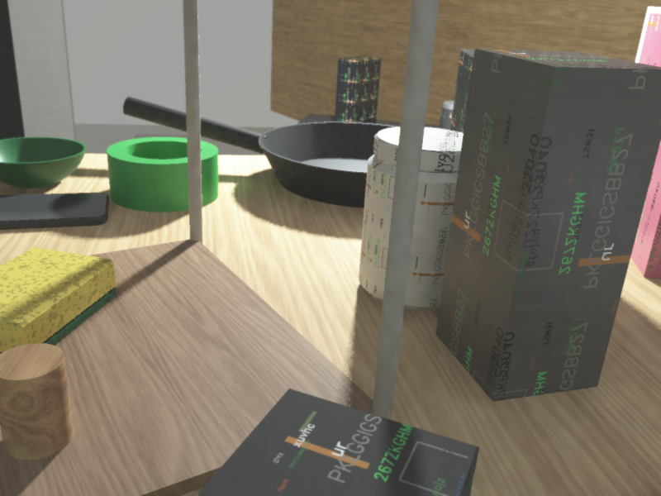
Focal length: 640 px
| the spot at 426,269 vs the spot at 528,347 farther | The spot at 426,269 |
| depth of the cylinder at 34,401 | 28.1 centimetres |
| depth to the spot at 30,183 | 65.3 centimetres |
| Euclidean distance the bowl at 38,153 to the cylinder at 34,401 | 51.5 centimetres |
